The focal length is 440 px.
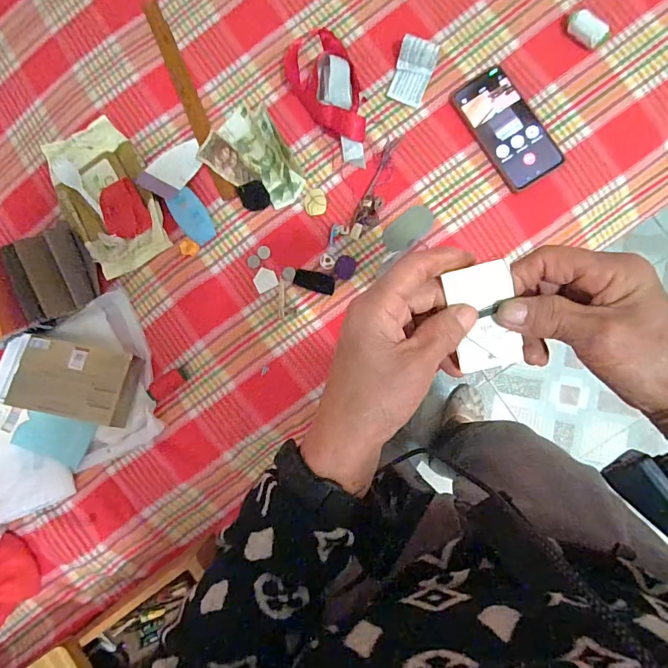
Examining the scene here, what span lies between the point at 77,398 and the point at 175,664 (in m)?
0.417

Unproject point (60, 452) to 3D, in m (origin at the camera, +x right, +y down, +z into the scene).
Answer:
(-0.391, 0.169, 0.618)

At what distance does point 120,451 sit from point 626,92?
0.841 meters

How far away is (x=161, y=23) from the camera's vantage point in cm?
65.4

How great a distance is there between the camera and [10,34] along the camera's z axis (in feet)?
2.226

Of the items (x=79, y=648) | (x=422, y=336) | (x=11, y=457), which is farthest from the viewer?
(x=11, y=457)

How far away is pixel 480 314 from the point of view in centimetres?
28.4

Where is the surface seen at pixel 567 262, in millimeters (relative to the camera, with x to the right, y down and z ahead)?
(140, -43, 263)

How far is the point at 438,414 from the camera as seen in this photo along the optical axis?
46.59 inches

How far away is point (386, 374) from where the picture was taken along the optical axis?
0.831ft

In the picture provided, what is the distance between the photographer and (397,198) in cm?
59.9

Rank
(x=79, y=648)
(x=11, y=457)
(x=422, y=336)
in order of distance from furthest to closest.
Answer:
(x=11, y=457)
(x=79, y=648)
(x=422, y=336)

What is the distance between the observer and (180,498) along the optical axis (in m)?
0.624

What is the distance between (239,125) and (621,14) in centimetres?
53.4

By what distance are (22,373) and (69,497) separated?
7.38 inches

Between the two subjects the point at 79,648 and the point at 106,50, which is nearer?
the point at 79,648

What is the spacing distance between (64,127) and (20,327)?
303 millimetres

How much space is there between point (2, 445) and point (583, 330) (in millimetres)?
737

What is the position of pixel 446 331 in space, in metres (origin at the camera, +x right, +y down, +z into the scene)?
(0.069, -0.002, 0.267)

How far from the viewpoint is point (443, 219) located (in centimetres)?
59.5

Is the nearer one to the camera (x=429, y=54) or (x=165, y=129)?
(x=429, y=54)

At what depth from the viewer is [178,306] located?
632 millimetres
